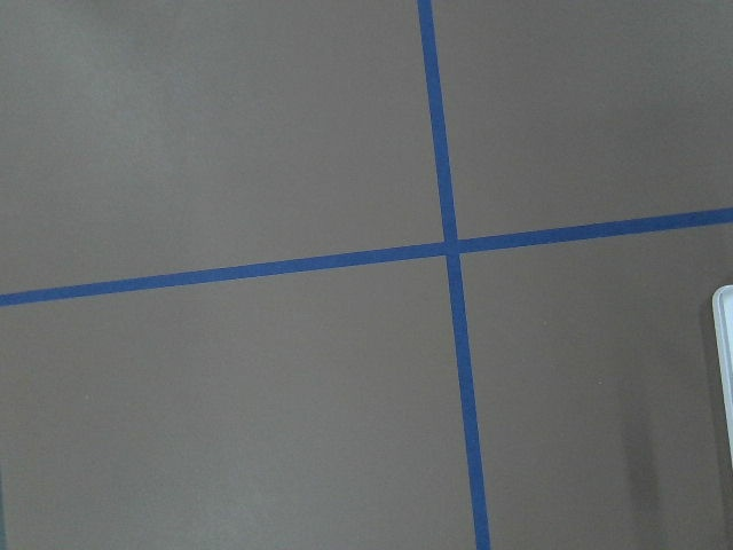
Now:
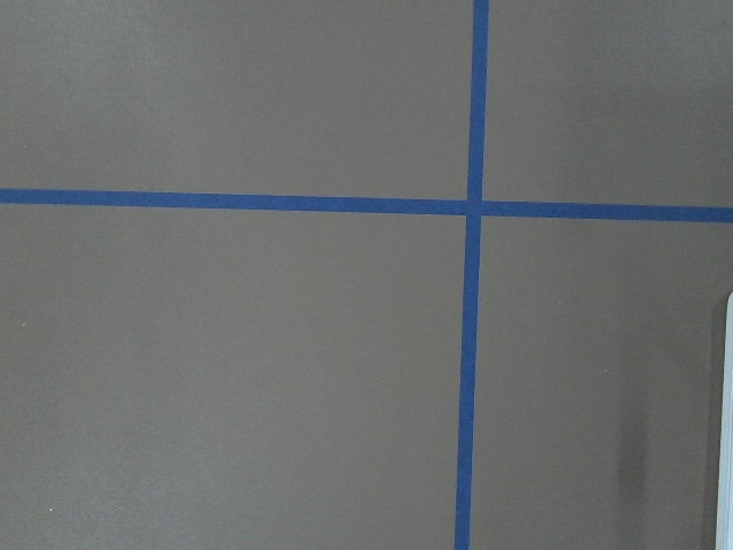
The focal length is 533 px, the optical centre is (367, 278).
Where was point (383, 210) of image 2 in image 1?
[371, 261]
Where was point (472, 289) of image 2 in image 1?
[461, 321]
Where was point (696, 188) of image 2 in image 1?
[660, 198]
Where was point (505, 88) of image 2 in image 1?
[464, 138]
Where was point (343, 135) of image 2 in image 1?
[328, 201]
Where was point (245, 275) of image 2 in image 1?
[261, 334]
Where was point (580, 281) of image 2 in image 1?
[560, 300]
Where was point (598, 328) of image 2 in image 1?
[585, 342]
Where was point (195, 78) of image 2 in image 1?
[201, 173]
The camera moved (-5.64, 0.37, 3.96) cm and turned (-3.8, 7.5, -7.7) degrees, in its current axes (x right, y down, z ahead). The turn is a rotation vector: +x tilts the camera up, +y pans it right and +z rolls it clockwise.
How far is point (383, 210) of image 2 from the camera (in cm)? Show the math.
Match in image 1: (371, 261)
Lens distortion: small
With the camera's turn undone = (371, 261) rotated by (3.8, -7.5, 7.7) degrees = (306, 221)
Disparity in x = 306 - 383 = -77 px
Pixels from centre = 306 - 367 = -61 px
Depth = (focal length × move right - pixels from centre × move ahead) / disparity = (533 × (-5.64) - (-61) × 3.96) / (-77) = (-3006.12 - (-241.56)) / (-77) = -2764.56 / (-77) = 35.9 cm
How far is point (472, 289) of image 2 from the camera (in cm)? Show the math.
Match in image 1: (461, 321)
Lens distortion: small
With the camera's turn undone = (461, 321) rotated by (3.8, -7.5, 7.7) degrees = (386, 293)
Disparity in x = 386 - 472 = -86 px
Pixels from centre = 386 - 367 = 19 px
Depth = (focal length × move right - pixels from centre × move ahead) / disparity = (533 × (-5.64) - 19 × 3.96) / (-86) = (-3006.12 - 75.24) / (-86) = -3081.36 / (-86) = 35.8 cm
